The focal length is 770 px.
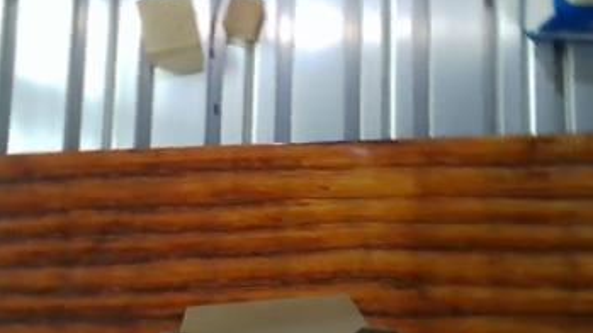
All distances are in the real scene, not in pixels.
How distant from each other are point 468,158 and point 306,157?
0.091 m

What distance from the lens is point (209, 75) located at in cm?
44.1

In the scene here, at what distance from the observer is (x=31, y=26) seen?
44.1cm

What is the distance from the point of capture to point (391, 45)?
44.4 cm

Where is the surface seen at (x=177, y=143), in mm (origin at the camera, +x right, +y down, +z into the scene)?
(-68, -13, 436)

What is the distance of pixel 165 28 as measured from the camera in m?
0.412

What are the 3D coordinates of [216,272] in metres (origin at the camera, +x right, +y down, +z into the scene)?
(-0.044, 0.059, 0.427)

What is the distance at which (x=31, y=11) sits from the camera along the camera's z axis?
0.442m

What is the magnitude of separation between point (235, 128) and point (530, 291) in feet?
0.615

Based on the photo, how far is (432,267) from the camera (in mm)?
429

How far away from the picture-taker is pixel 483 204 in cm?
43.4

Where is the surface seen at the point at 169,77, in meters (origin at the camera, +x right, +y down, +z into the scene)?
(-0.074, -0.051, 0.439)

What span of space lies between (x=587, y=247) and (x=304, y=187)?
16.0 cm

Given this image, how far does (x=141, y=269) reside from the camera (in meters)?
0.427

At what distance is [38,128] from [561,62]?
0.304m

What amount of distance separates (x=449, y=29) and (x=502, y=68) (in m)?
0.038

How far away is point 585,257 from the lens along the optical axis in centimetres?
43.2

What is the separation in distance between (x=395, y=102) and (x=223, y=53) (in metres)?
0.103
